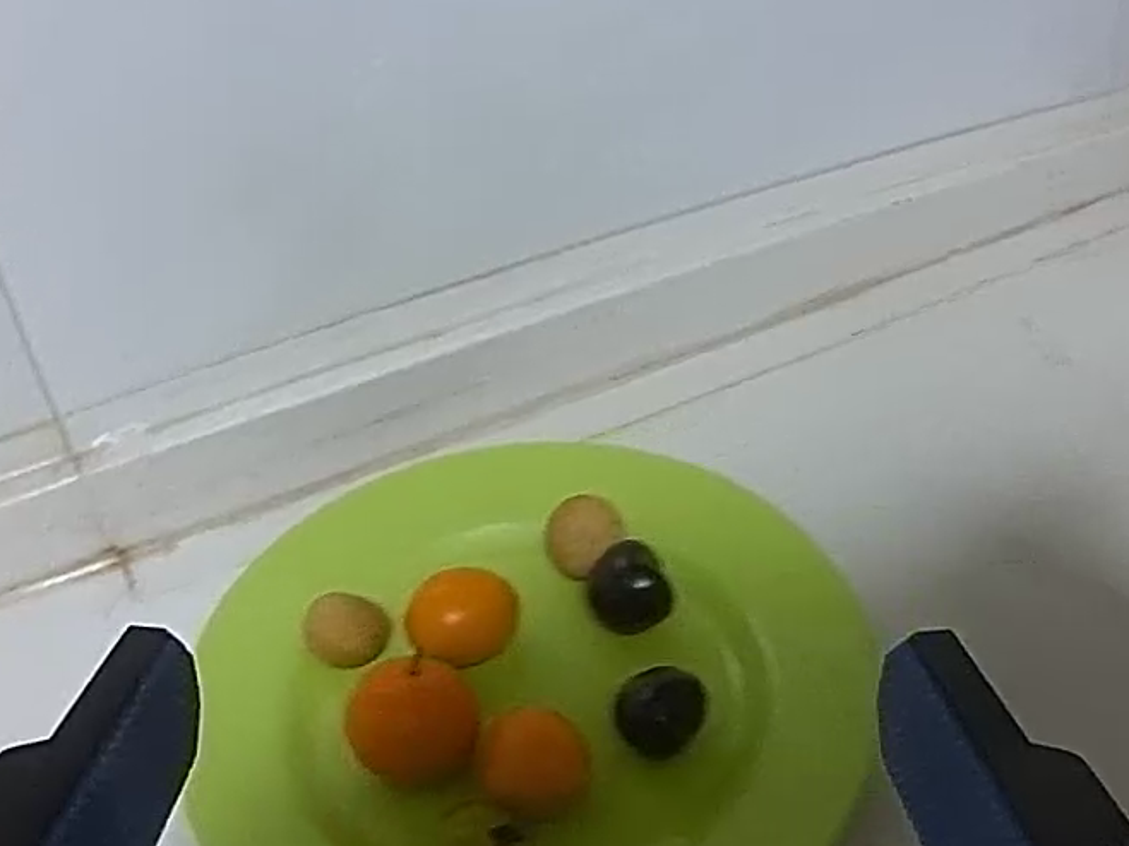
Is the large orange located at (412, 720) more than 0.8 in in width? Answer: Yes.
